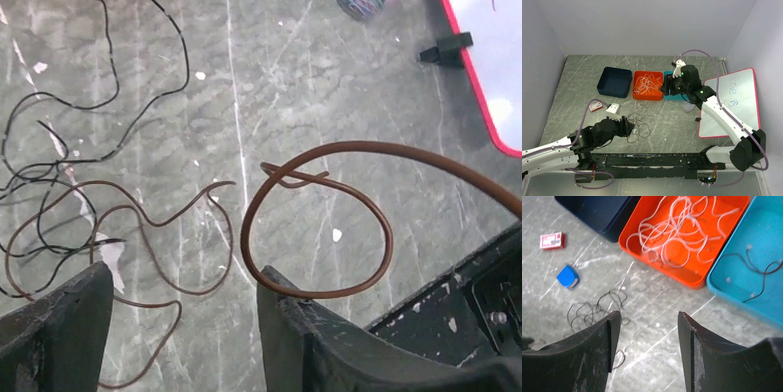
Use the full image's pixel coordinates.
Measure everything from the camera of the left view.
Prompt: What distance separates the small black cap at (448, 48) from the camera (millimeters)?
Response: 438mm

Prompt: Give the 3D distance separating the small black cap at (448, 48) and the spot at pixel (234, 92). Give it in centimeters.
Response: 21.9cm

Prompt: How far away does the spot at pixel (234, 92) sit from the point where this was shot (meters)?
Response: 0.344m

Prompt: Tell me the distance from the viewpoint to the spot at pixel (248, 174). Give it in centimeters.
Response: 33.2cm

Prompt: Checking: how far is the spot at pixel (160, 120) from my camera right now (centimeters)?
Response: 30.6cm

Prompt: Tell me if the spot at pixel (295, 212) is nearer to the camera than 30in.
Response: yep

